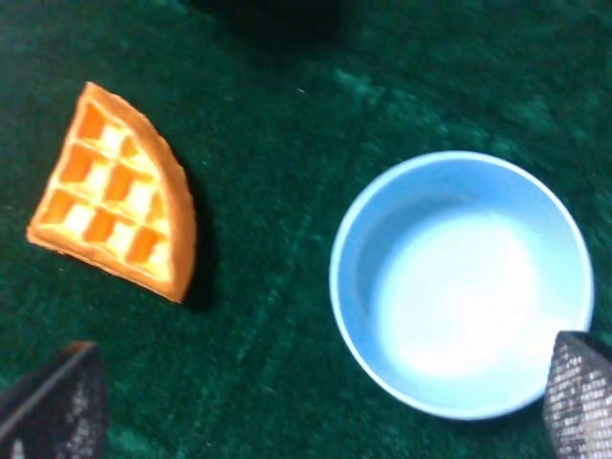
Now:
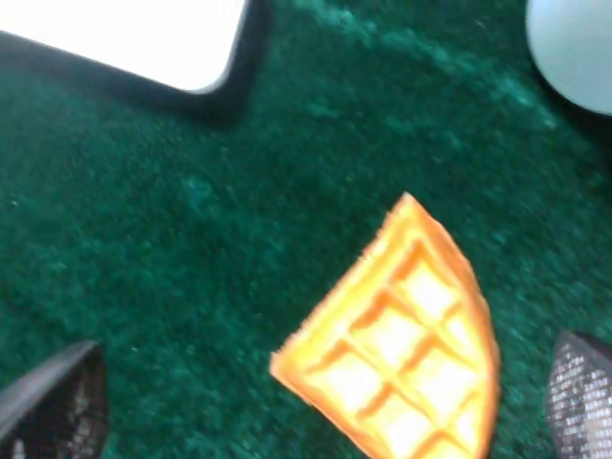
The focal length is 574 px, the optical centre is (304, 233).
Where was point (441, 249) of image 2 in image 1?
[110, 106]
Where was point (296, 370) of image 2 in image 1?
[34, 222]
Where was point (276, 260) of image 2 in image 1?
[22, 167]
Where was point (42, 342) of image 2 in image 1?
out of view
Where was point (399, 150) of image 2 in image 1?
[87, 60]
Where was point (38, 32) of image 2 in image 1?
out of view
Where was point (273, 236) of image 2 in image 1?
[14, 150]
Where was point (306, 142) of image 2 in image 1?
[18, 74]
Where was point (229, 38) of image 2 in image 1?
out of view
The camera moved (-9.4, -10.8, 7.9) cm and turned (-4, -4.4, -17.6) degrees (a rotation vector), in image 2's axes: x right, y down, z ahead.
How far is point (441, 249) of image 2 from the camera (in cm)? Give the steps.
In image 1: (110, 106)
Lens distortion: small
Without the rotation = (110, 106) rotated by (4, 4.4, 17.6) degrees = (207, 20)
Disparity in x = 207 - 441 = -234 px
Pixels from centre = 207 - 304 = -97 px
Depth = (focal length * move right - pixels from centre * move ahead) / disparity = (574 * (-9.4) - (-97) * 7.9) / (-234) = (-5395.6 - (-766.3)) / (-234) = -4629.3 / (-234) = 19.8 cm
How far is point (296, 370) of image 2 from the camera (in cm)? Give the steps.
In image 1: (34, 222)
Lens distortion: small
Without the rotation = (34, 222) rotated by (4, 4.4, 17.6) degrees = (105, 111)
Disparity in y = 111 - 370 = -259 px
Pixels from centre = 111 - 233 = -122 px
Depth = (focal length * move down - pixels from centre * move ahead) / disparity = (574 * (-10.8) - (-122) * 7.9) / (-259) = (-6199.2 - (-963.8)) / (-259) = -5235.4 / (-259) = 20.2 cm
